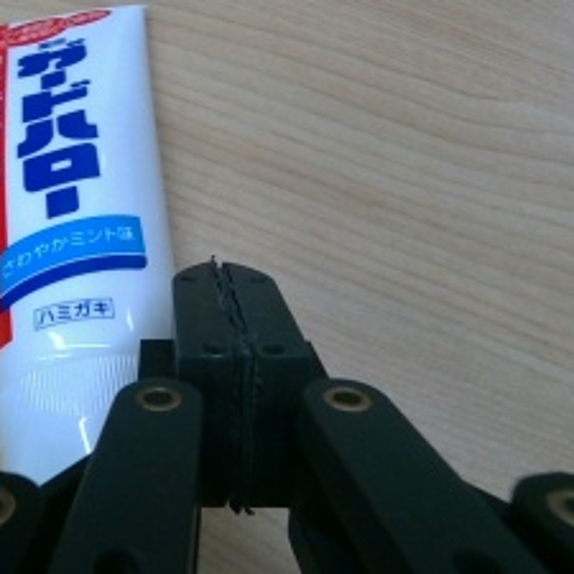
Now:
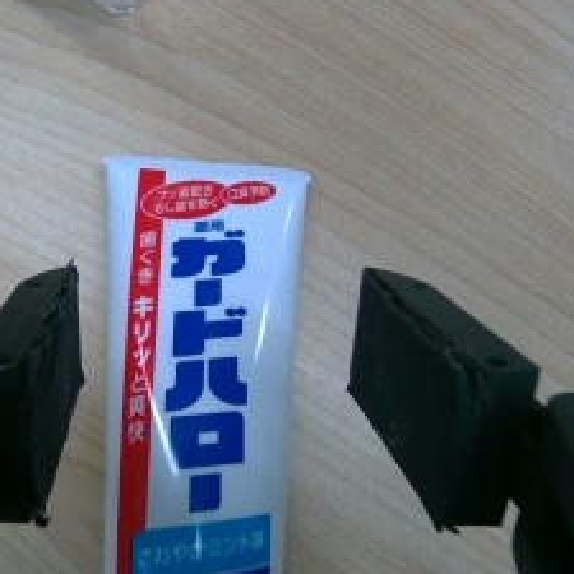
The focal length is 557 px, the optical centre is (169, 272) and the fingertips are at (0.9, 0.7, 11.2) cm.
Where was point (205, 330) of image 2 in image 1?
[52, 101]
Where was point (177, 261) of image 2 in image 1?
[23, 68]
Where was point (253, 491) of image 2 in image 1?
[116, 197]
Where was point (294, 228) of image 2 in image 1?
[133, 29]
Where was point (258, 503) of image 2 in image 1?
[124, 207]
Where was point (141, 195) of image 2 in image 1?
out of view
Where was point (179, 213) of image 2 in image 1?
[23, 41]
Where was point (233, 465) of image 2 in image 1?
[89, 179]
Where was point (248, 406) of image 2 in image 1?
[100, 138]
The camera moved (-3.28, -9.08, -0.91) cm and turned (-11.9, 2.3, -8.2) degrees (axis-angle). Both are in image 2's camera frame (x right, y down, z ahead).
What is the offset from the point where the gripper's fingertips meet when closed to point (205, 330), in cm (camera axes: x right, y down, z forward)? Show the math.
In image 1: (52, 101)
Lens distortion: small
With the camera's turn undone = (52, 101) rotated by (11.9, -2.3, 8.2) degrees = (53, -57)
Parallax in y = -57 - 330 = -387 px
Pixels from centre = -57 - 272 = -329 px
Depth = (focal length × move down - pixels from centre × move ahead) / parallax = (557 × (-9.08) - (-329) × (-0.91)) / (-387) = (-5057.56 - 299.39) / (-387) = -5356.95 / (-387) = 13.8 cm
Right of the camera = (x - centre x) × depth / focal length = (205 - 169) × 13.8 / 557 = 0.9 cm
Down from the camera = (y - centre y) × depth / focal length = (330 - 272) × 13.8 / 557 = 1.4 cm
Offset = (right, down, depth) - fingertips = (0.9, 1.4, 13.8) - (0.9, 0.7, 11.2) = (0.0, 0.7, 2.6) cm
Between the fingers? no
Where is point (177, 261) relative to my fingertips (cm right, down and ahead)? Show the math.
In image 1: (23, 68)
Lens distortion: small
With the camera's turn undone = (23, 68) rotated by (11.9, -2.3, 8.2) degrees = (24, -103)
Parallax in y = -103 - 261 = -364 px
Pixels from centre = -103 - 272 = -375 px
Depth = (focal length × move down - pixels from centre × move ahead) / parallax = (557 × (-9.08) - (-375) × (-0.91)) / (-364) = (-5057.56 - 341.25) / (-364) = -5398.81 / (-364) = 14.8 cm
Right of the camera = (x - centre x) × depth / focal length = (177 - 169) × 14.8 / 557 = 0.2 cm
Down from the camera = (y - centre y) × depth / focal length = (261 - 272) × 14.8 / 557 = -0.3 cm
Offset = (right, down, depth) - fingertips = (0.2, -0.3, 14.8) - (0.9, 0.7, 11.2) = (-0.7, -1.0, 3.6) cm
Between the fingers? no
